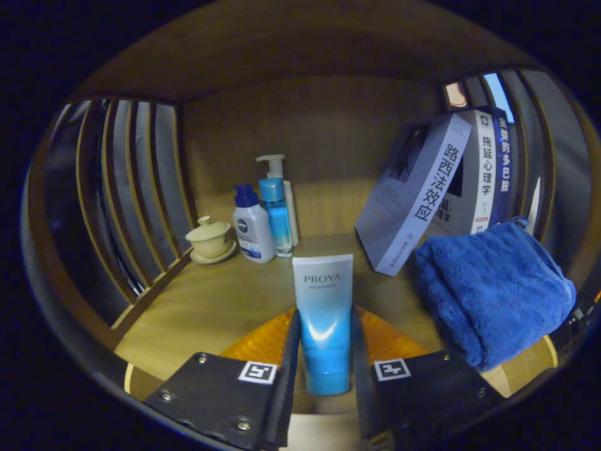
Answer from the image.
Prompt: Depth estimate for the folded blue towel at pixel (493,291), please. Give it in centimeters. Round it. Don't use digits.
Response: ten centimetres

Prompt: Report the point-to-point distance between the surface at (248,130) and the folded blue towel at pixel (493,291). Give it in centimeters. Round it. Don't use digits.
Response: forty-two centimetres

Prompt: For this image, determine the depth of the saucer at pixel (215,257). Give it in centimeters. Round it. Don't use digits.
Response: thirty-two centimetres

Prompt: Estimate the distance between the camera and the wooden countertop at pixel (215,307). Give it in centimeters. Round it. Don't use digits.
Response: twenty-two centimetres

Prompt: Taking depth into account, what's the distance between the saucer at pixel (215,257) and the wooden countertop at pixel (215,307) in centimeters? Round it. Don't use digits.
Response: twelve centimetres

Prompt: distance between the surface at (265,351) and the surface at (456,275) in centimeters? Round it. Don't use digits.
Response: sixteen centimetres

